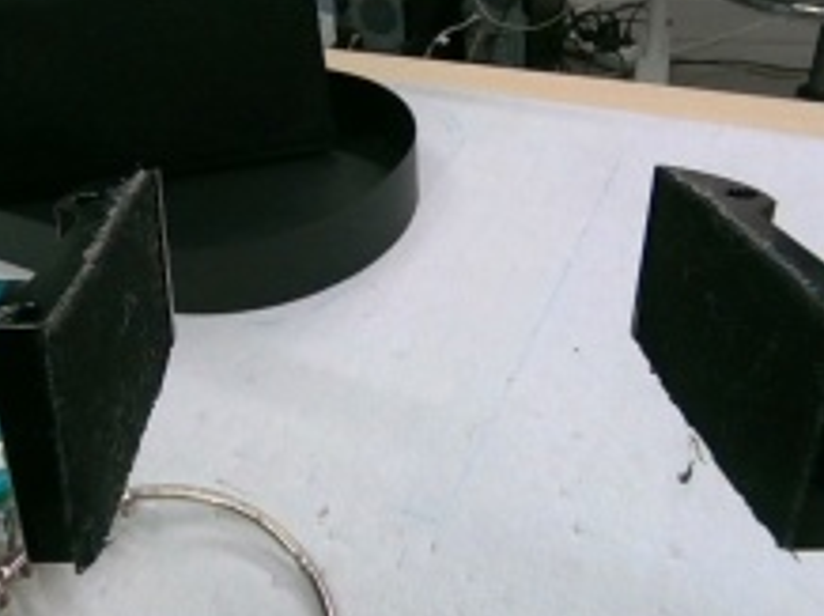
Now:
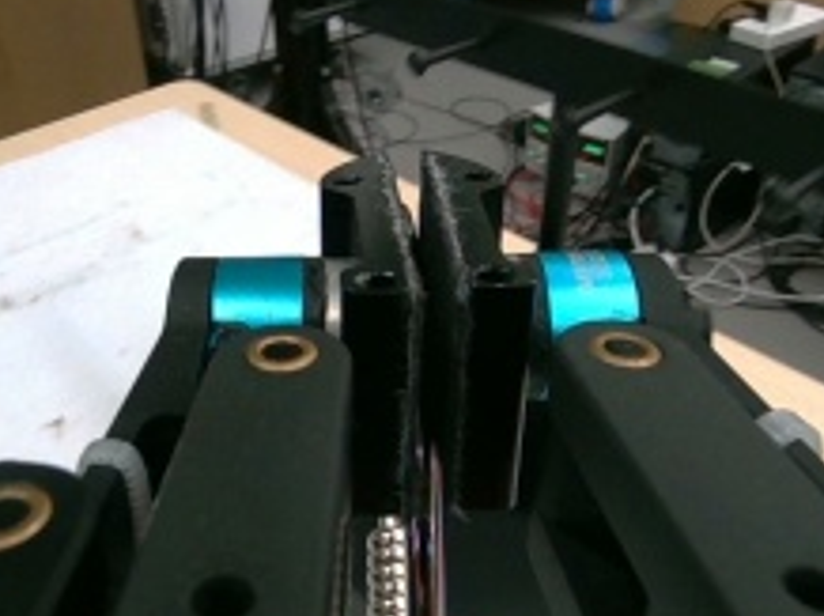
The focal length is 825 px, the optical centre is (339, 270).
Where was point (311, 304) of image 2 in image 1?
moved
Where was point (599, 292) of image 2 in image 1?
moved
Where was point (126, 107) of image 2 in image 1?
out of view
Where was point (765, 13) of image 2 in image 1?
out of view
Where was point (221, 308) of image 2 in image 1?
moved
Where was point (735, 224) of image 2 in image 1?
hidden
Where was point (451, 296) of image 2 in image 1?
on the gripper
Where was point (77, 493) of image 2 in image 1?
on the gripper
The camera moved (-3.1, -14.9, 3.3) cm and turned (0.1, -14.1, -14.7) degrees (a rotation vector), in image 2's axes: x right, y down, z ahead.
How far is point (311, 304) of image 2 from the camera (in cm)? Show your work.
In image 1: it moved, so can't triangulate
Depth ~ 9.0 cm
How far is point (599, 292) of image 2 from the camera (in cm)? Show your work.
In image 1: it moved, so can't triangulate
Depth ~ 8.9 cm
